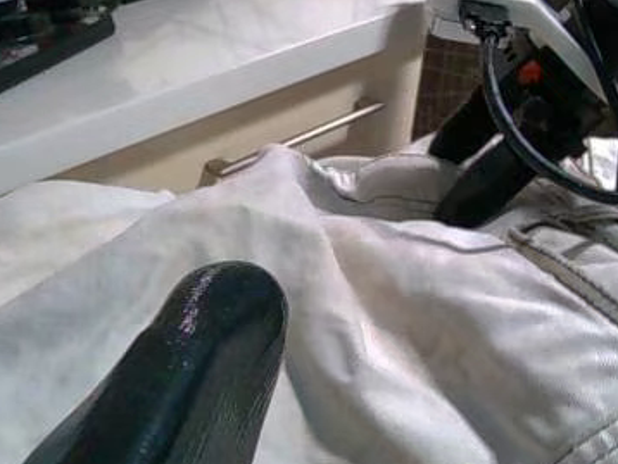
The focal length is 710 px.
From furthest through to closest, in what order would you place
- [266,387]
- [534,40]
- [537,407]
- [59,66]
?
[59,66] > [534,40] > [537,407] > [266,387]

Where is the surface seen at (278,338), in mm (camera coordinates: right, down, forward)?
(-4, 16, 105)

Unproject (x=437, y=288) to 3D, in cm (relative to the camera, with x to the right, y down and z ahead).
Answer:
(5.1, 2.3, 27.4)

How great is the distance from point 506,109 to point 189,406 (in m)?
0.283

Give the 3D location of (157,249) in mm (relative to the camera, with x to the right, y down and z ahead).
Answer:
(-59, 7, 289)

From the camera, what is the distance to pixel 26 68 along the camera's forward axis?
76.1 centimetres

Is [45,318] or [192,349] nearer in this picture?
[192,349]

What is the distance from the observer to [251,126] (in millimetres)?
758

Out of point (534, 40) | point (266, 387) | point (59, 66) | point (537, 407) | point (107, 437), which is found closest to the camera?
point (107, 437)

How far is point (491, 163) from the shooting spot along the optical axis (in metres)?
0.325

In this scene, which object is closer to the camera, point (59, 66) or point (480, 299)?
point (480, 299)

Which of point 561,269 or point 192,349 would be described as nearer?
point 192,349

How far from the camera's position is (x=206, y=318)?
8.4cm

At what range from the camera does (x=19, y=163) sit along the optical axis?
0.606 m

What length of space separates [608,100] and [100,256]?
23.4 centimetres

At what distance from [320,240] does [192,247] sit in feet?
0.168

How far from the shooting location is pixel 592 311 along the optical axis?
25.9cm

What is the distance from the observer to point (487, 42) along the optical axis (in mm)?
318

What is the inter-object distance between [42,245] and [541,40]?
0.795 ft

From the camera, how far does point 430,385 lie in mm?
252

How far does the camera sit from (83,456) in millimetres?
63

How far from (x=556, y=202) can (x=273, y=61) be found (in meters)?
0.422
